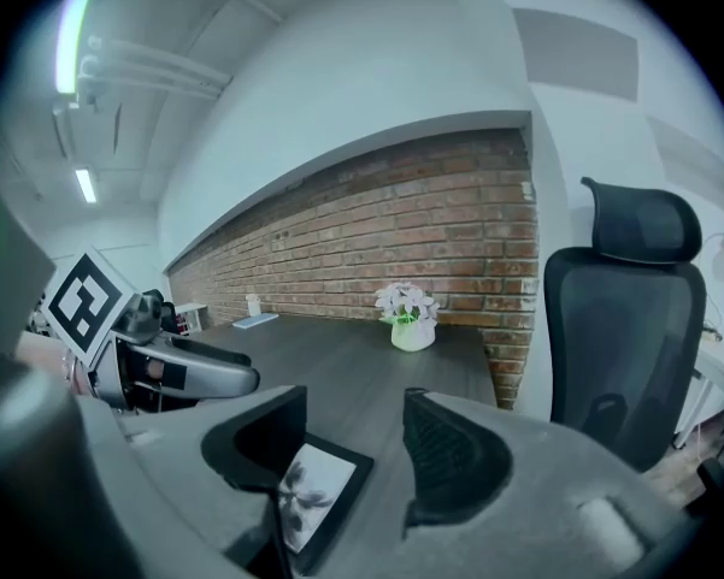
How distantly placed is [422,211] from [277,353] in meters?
0.675

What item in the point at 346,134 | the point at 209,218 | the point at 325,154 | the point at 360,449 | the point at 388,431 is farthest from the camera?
the point at 209,218

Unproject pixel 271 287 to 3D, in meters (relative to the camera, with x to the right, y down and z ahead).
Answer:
(-0.550, -0.018, 1.032)

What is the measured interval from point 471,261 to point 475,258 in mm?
17

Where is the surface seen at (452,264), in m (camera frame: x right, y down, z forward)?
(0.308, -0.088, 0.584)

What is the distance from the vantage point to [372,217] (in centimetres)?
68.5

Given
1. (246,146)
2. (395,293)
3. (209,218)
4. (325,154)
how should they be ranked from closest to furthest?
(395,293)
(325,154)
(246,146)
(209,218)

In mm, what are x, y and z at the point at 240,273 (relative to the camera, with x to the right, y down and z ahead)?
(-901, -123, 1189)

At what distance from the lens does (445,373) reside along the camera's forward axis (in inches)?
13.86

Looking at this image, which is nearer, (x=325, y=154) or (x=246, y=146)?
(x=325, y=154)

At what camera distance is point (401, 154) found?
588 mm

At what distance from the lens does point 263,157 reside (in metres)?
0.726

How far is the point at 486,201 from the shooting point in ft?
1.635

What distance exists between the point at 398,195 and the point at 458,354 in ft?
1.852

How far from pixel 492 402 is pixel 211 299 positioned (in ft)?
7.384

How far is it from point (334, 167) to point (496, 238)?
2.307 feet

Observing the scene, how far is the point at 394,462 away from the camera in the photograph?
17.4 cm

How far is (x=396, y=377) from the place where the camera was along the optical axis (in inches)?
14.28

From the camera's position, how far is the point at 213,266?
4.671 feet

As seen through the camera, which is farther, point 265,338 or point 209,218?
point 209,218

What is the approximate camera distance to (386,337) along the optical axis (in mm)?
573

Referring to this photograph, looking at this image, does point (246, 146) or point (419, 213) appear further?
point (246, 146)

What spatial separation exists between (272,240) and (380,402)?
996 millimetres
